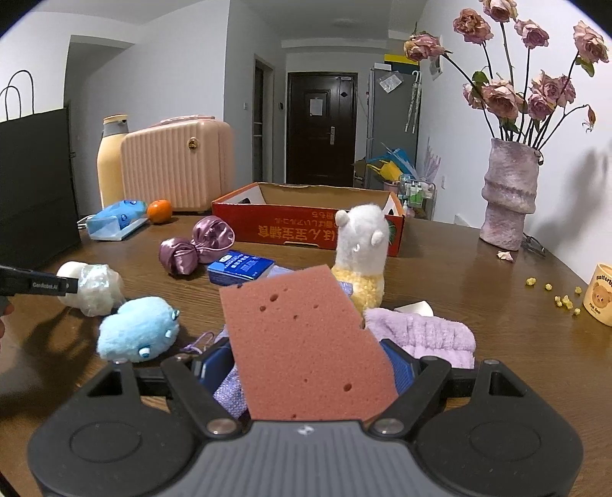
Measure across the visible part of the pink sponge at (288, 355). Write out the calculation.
Real span ≈ 6.3 cm
Edge pixels: (236, 368), (373, 336)
Span in the image = √((373 - 236)² + (368 - 336)²) = 141 px
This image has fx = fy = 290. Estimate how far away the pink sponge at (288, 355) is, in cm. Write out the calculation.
Distance from the camera = focal length · real span / span in the image = 290 · 6.3 / 141 = 13.0 cm
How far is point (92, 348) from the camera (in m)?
0.232
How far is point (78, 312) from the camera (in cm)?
28.3
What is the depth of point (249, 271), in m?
0.344
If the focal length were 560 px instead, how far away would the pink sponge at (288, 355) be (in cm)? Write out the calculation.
Distance from the camera = focal length · real span / span in the image = 560 · 6.3 / 141 = 25.0 cm
